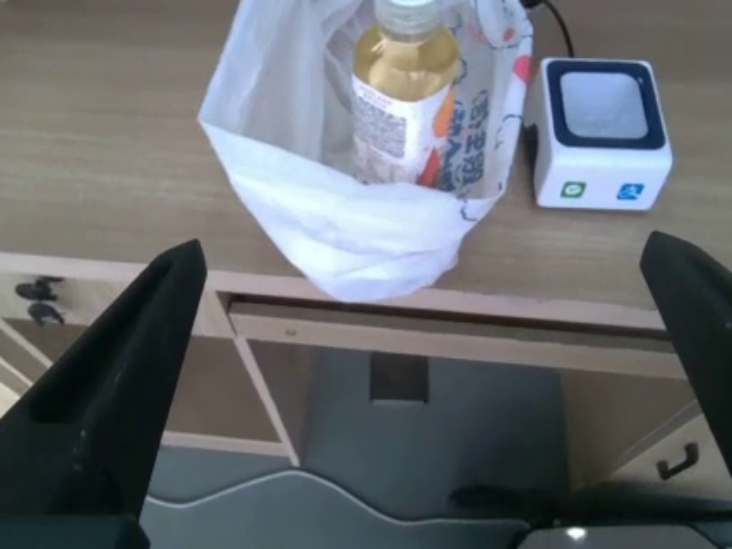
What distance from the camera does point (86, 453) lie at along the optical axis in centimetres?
7.8

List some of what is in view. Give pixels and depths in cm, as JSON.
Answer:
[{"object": "bag", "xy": [333, 201], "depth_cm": 36.3}, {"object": "white barcode scanner", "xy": [604, 129], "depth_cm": 43.6}]

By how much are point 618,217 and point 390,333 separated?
0.219 m

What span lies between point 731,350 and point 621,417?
2.723 feet

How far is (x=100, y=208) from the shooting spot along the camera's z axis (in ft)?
1.516

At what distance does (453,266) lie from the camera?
0.417 metres

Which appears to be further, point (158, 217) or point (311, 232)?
point (158, 217)

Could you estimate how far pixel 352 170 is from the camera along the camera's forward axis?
469 mm

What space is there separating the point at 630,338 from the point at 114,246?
44.6cm

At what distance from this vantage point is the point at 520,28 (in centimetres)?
43.6

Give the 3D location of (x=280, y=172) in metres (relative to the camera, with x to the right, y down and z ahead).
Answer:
(-0.055, -0.066, 0.364)

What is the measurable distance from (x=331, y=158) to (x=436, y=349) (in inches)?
7.92

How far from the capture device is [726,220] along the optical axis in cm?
46.4

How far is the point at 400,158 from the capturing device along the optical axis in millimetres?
397

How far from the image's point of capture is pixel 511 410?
1111mm

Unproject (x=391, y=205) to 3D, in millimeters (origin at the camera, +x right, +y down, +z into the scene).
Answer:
(17, -45, 362)

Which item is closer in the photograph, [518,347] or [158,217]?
[158,217]

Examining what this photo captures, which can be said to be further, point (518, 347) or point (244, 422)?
point (244, 422)
